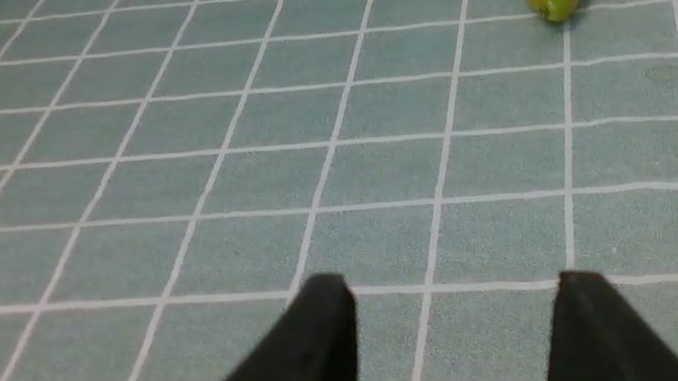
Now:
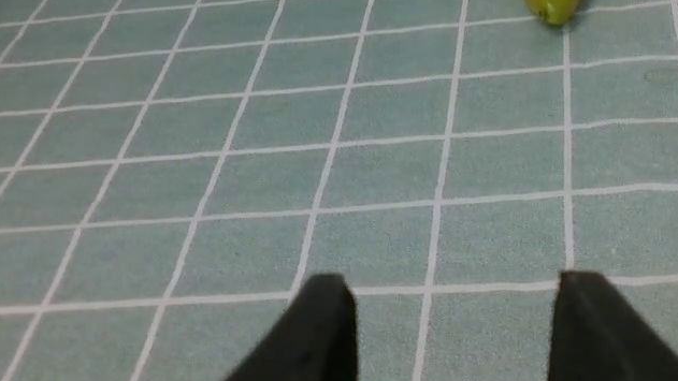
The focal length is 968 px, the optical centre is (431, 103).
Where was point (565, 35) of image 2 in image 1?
[566, 33]
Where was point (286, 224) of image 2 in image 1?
[285, 223]
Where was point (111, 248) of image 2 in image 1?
[109, 247]
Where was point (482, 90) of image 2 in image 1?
[483, 88]
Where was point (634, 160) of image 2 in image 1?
[635, 158]
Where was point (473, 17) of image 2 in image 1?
[473, 15]
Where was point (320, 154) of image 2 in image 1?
[319, 152]
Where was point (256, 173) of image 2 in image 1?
[255, 171]
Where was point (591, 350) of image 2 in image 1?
on the gripper
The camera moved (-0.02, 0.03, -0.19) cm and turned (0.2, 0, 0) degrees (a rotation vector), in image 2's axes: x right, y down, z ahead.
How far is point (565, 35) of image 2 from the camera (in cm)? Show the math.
Match in image 1: (566, 33)
Lens distortion: small
Without the rotation = (566, 33) rotated by (-0.2, 0, 0) degrees = (566, 36)
Disparity in x = 566 - 565 = 1 px, too small to triangulate
Estimated depth ≈ 42.0 cm
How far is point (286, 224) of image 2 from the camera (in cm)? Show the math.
Match in image 1: (285, 223)
Lens distortion: small
Without the rotation = (285, 223) rotated by (-0.2, 0, 0) degrees = (285, 226)
Disparity in y = 226 - 224 = 2 px, too small to triangulate
Estimated depth ≈ 36.0 cm
